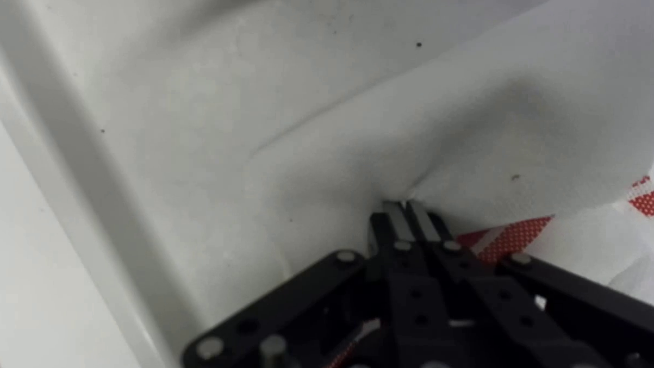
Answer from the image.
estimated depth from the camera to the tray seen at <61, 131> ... 16.7 centimeters.
